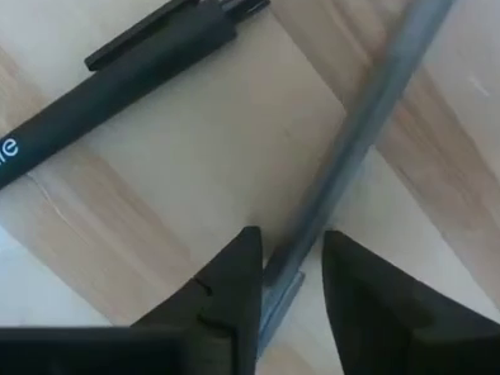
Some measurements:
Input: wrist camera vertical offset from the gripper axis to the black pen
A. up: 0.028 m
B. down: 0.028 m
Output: A
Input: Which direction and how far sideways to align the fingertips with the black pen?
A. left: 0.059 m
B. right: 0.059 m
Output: A
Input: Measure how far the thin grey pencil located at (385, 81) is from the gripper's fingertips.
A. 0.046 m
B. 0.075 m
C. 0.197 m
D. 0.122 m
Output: A
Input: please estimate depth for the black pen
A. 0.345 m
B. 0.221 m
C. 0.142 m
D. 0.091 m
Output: D
